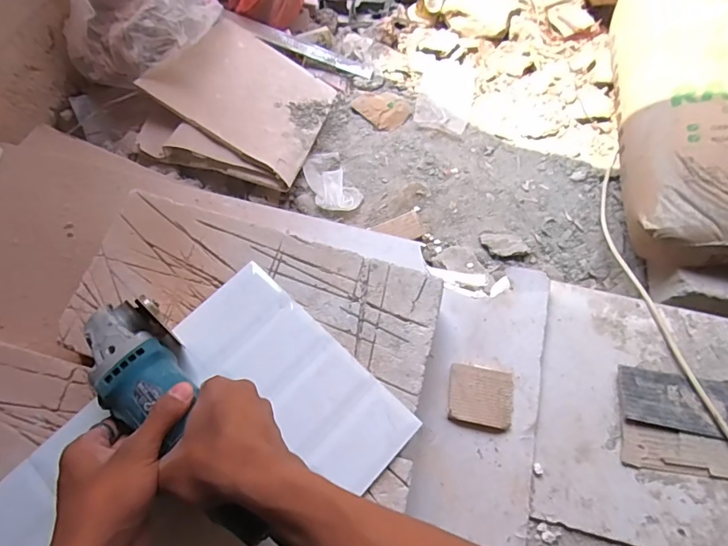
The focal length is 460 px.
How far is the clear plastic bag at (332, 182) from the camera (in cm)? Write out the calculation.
Edge pixels: (313, 153), (347, 211)
Actual span ~ 11.7 cm
Span in pixels = sqrt((347 - 313)**2 + (211 - 153)**2) = 67 px
Depth = focal length * actual span / span in pixels = 460 * 11.7 / 67 = 80.3 cm
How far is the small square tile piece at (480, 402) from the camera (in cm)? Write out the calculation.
Edge pixels: (481, 366), (481, 428)
Actual span ~ 7.2 cm
Span in pixels = 428 - 366 = 62 px
Depth = focal length * actual span / span in pixels = 460 * 7.2 / 62 = 53.4 cm
